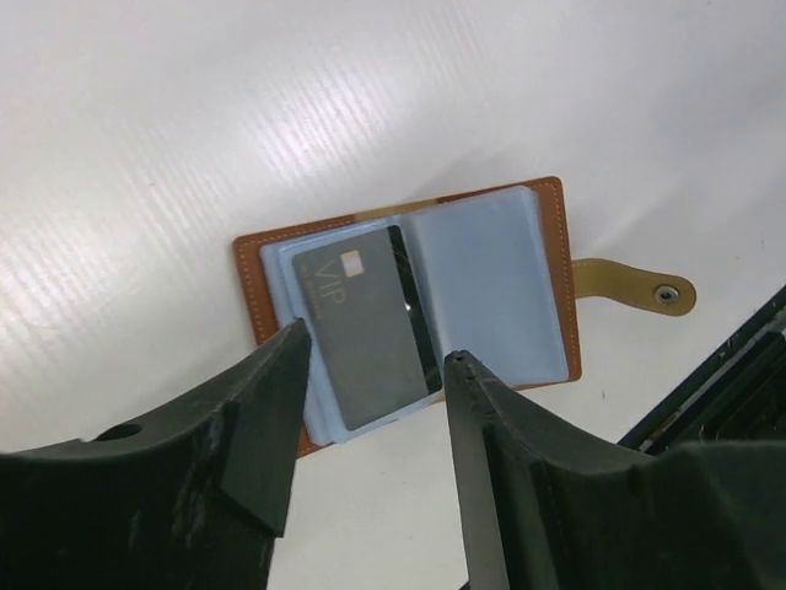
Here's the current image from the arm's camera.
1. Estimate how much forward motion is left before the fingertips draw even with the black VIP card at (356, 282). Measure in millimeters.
Around 66 mm forward.
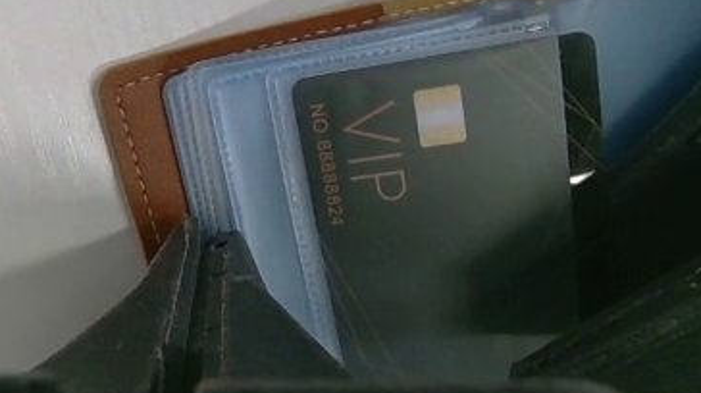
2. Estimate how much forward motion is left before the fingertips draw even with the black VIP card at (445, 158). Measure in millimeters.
Around 7 mm forward.
